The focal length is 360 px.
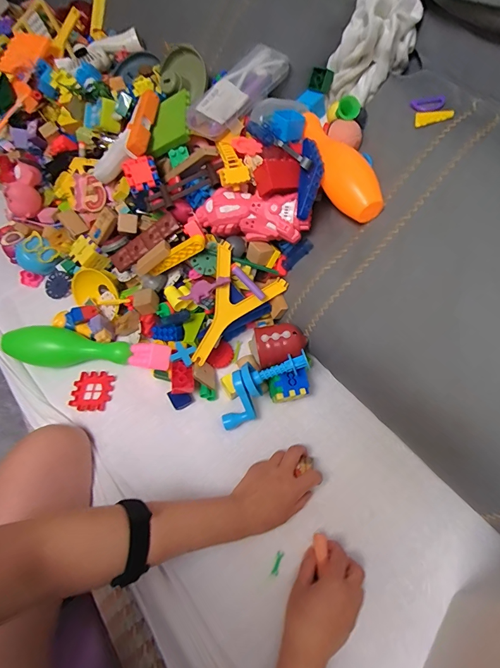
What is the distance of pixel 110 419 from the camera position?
55.1cm

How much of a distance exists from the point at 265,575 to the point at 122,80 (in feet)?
2.773

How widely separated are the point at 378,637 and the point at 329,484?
0.173 metres

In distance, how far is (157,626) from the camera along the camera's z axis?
1.394 feet

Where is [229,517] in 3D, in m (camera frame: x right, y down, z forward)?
(-0.024, 0.212, 0.419)

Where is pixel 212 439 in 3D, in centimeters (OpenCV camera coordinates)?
(-5.5, 15.5, 53.6)

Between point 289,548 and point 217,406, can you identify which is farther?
point 217,406

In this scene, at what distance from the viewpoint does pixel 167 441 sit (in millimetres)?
537

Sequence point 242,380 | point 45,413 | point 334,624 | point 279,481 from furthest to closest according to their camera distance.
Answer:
point 45,413 → point 242,380 → point 279,481 → point 334,624

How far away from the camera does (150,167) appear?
0.555 m

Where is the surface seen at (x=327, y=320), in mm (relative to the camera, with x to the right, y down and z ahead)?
(111, -20, 521)

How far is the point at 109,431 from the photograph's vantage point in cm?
54.5

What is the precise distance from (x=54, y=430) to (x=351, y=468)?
1.389 feet

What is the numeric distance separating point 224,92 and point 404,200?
310mm

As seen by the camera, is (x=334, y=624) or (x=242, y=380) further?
(x=242, y=380)

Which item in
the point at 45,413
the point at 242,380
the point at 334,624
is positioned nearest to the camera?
the point at 334,624

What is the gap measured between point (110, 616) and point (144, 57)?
910mm

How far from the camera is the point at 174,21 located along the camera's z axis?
70.9 centimetres

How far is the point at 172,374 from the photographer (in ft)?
1.773

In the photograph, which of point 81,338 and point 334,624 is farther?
point 81,338

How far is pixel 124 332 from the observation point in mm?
604

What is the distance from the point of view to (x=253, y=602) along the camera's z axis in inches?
17.33

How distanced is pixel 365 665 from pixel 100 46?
1075mm
